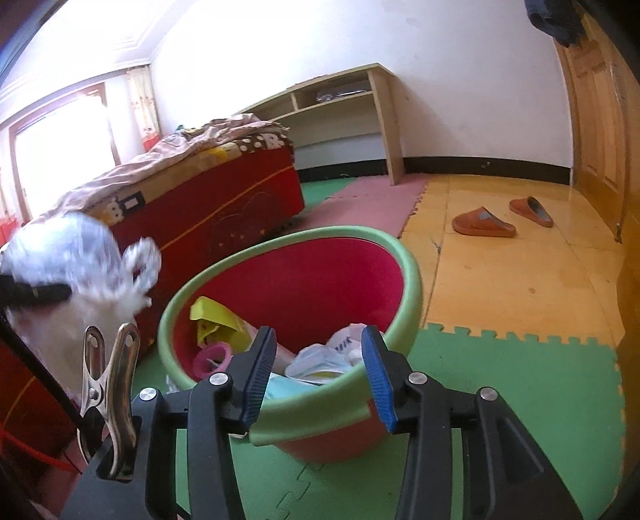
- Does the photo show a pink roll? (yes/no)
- Yes.
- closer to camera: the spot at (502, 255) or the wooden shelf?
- The spot at (502, 255).
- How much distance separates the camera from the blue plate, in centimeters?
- No blue plate in view.
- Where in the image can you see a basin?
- (288, 244)
